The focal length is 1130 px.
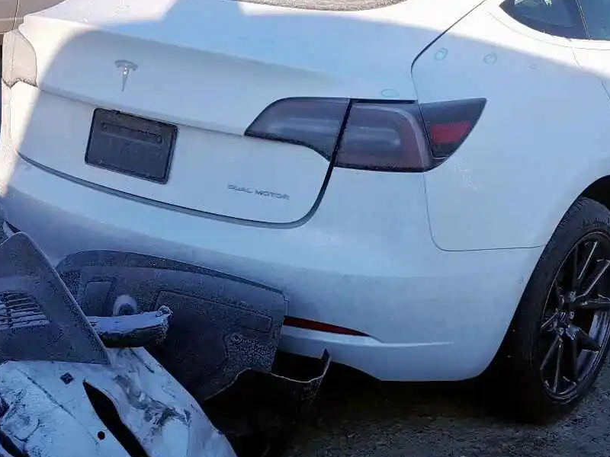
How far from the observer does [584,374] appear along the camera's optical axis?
3.60 metres

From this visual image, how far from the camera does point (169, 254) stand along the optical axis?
310 cm

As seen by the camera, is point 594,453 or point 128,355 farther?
point 594,453

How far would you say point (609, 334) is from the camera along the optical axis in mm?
3680

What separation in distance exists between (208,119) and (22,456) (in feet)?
3.33

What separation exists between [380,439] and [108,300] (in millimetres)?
952

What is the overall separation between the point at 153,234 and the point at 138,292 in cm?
17

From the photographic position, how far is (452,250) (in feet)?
9.80

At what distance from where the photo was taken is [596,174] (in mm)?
3319

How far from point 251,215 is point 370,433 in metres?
0.88

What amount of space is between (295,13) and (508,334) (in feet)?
3.60

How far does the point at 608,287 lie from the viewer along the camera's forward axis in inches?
142

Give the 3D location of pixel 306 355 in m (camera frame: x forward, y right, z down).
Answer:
(3.08, 0.00, 0.35)

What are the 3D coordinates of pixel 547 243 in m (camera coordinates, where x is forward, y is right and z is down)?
(3.19, 0.69, 0.04)

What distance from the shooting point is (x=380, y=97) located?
2904 mm

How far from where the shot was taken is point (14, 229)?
3.59 meters

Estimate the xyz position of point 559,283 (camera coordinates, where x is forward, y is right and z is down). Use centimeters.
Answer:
(336, 76, 17)

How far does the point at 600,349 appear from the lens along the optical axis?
11.9 ft

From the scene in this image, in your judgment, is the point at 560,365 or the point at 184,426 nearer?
the point at 184,426

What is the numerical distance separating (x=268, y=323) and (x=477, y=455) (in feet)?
2.76
